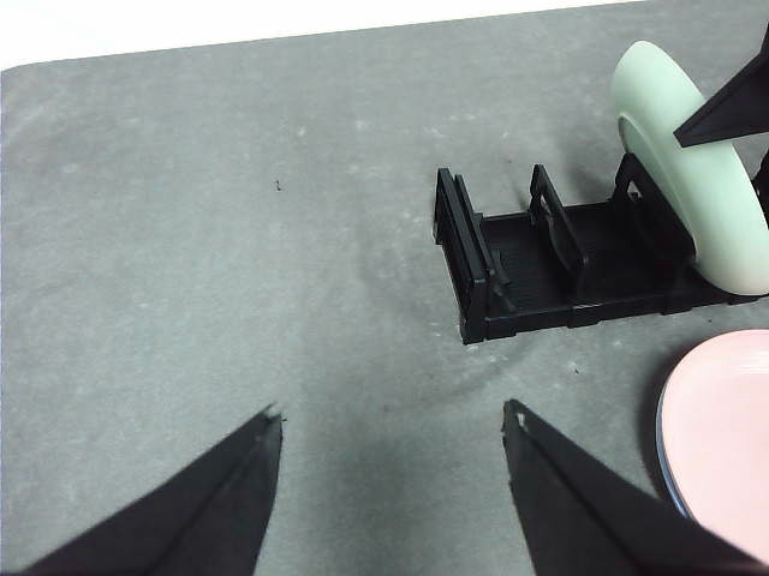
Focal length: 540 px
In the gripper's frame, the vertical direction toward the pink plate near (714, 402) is down.
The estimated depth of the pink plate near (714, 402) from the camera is 38 centimetres.
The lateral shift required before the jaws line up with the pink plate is 22 centimetres to the right.
